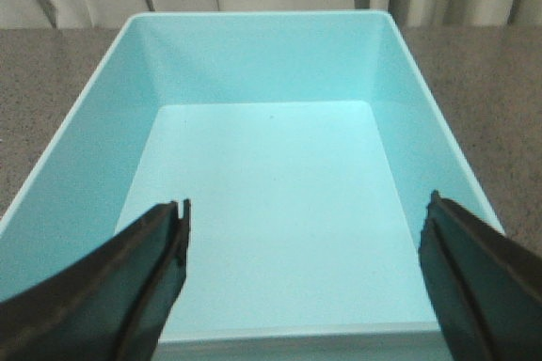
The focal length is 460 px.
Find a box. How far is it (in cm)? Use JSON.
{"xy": [297, 126], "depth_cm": 45.8}
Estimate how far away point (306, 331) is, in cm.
18.1
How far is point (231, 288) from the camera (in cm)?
31.1
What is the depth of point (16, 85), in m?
0.526
